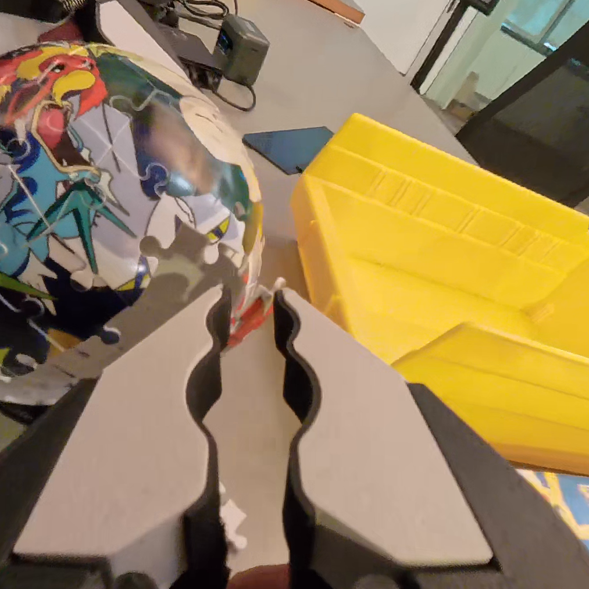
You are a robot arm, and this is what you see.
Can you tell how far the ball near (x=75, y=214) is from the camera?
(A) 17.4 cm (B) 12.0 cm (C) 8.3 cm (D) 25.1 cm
B
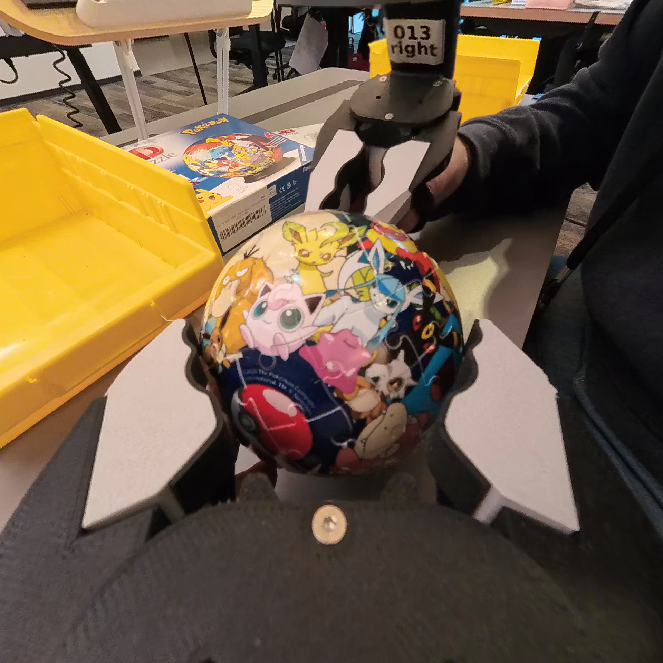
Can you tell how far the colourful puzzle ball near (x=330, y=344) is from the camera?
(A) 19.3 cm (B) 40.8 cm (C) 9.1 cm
C
